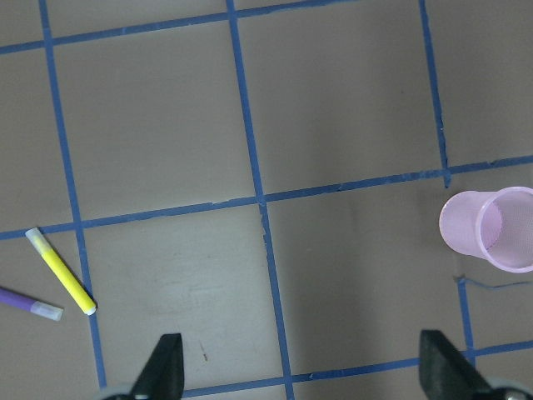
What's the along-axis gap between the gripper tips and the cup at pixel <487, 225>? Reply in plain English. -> In the gripper's forward direction, the gap from the tips to the cup at pixel <487, 225> measures 0.325 meters.
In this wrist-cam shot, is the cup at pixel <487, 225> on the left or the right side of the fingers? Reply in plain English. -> With respect to the fingers, the cup at pixel <487, 225> is located on the right.
